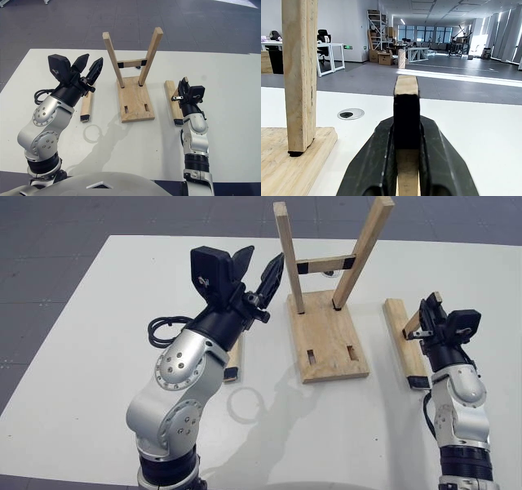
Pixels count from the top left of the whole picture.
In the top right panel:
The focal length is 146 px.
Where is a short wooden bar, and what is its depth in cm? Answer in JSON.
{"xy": [406, 90], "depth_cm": 6.7}
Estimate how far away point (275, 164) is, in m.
0.157
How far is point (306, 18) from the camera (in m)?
0.135
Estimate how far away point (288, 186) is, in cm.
13.6
